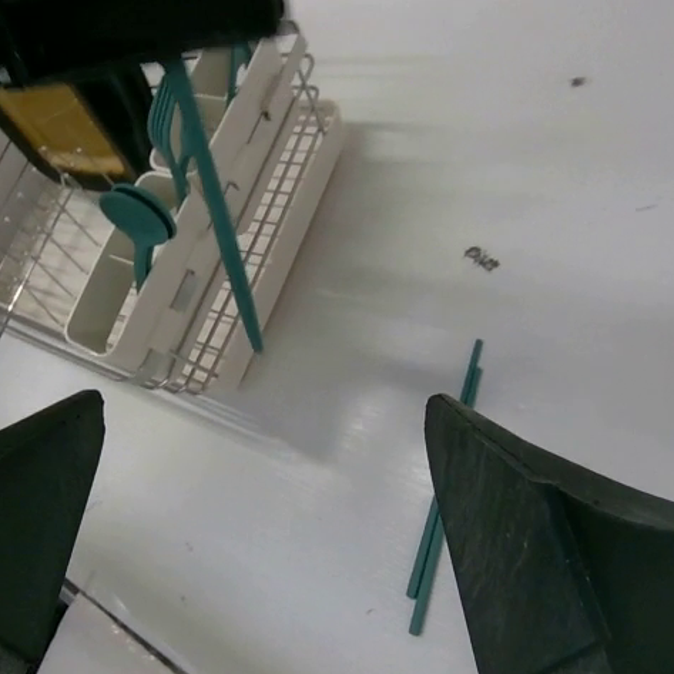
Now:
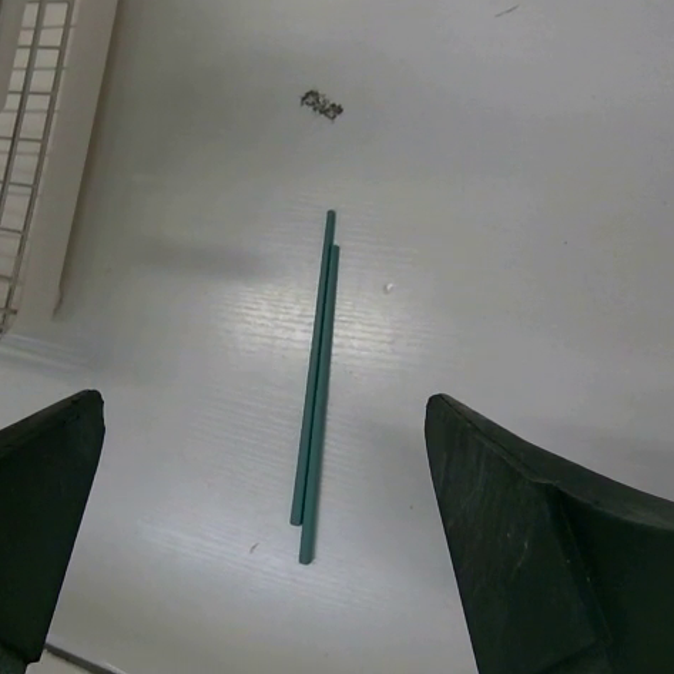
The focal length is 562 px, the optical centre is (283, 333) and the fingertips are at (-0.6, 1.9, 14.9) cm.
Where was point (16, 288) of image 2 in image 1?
[220, 360]
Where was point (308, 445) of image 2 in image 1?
[432, 530]
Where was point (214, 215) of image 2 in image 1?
[381, 331]
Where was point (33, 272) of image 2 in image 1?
[234, 351]
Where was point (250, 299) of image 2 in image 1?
[400, 402]
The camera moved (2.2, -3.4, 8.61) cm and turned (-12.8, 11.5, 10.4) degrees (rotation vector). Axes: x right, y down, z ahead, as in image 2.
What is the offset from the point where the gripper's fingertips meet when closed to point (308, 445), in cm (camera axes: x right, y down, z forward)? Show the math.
Same point in image 1: (432, 530)
Lens distortion: small
With the camera's turn undone = (432, 530) rotated by (12.8, -11.5, -10.4) degrees = (331, 376)
Parallax in y = 376 - 445 = -69 px
Pixels from centre = 376 - 333 = 43 px
Depth = (focal length * move down - pixels from centre * move ahead) / parallax = (562 * (-3.4) - 43 * 8.61) / (-69) = (-1910.8 - 370.23) / (-69) = -2281.03 / (-69) = 33.1 cm
Right of the camera = (x - centre x) * depth / focal length = (308 - 283) * 33.1 / 562 = 1.5 cm
Down from the camera = (y - centre y) * depth / focal length = (445 - 333) * 33.1 / 562 = 6.6 cm
Offset = (right, down, depth) - fingertips = (1.5, 6.6, 33.1) - (-0.6, 1.9, 14.9) = (2.1, 4.7, 18.2) cm
Between the fingers? no
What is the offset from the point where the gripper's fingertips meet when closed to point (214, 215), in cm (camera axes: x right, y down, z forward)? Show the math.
Same point in image 1: (381, 331)
Lens distortion: small
With the camera's turn undone = (381, 331) rotated by (12.8, -11.5, -10.4) degrees = (255, 197)
Parallax in x = 255 - 214 = 41 px
Pixels from centre = 255 - 283 = -28 px
Depth = (focal length * move right - pixels from centre * move ahead) / parallax = (562 * 2.2 - (-28) * 8.61) / 41 = (1236.4 - (-241.08)) / 41 = 1477.48 / 41 = 36.0 cm
Right of the camera = (x - centre x) * depth / focal length = (214 - 283) * 36.0 / 562 = -4.4 cm
Down from the camera = (y - centre y) * depth / focal length = (215 - 333) * 36.0 / 562 = -7.6 cm
Offset = (right, down, depth) - fingertips = (-4.4, -7.6, 36.0) - (-0.6, 1.9, 14.9) = (-3.8, -9.5, 21.1) cm
Between the fingers? no
